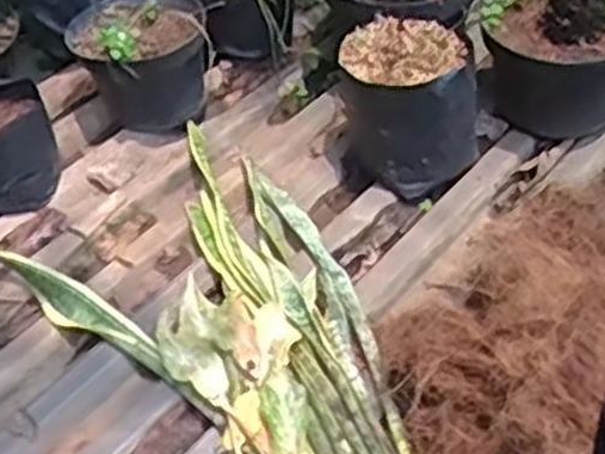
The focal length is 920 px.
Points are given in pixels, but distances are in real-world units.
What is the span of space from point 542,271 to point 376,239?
318 millimetres

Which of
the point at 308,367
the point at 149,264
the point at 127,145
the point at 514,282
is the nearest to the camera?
the point at 514,282

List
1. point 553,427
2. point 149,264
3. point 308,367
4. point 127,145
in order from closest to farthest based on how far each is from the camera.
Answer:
point 553,427, point 308,367, point 149,264, point 127,145

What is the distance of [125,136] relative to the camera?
3.937ft

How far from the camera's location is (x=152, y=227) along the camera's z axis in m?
1.111

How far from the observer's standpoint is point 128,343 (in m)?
0.949

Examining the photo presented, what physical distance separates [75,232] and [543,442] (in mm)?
617

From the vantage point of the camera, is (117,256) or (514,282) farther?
(117,256)

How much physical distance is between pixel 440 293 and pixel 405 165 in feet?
0.546

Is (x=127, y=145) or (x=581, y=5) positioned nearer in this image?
(x=581, y=5)

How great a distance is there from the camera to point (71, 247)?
1073 mm

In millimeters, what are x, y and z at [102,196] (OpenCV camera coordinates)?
(-238, -36, 1134)

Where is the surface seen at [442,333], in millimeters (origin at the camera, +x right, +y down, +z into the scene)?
(123, 94, 801)

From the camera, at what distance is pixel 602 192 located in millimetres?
899

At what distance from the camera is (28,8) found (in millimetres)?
1247

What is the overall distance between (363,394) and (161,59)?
1.703 ft

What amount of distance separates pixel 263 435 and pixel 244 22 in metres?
0.565

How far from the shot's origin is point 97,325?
0.973 meters

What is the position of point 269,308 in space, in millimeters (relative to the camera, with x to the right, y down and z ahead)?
(-33, 83, 939)

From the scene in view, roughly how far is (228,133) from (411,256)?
1.121ft

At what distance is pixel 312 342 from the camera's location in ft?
2.970

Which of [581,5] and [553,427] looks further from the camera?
[581,5]

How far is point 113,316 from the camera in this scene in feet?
3.186
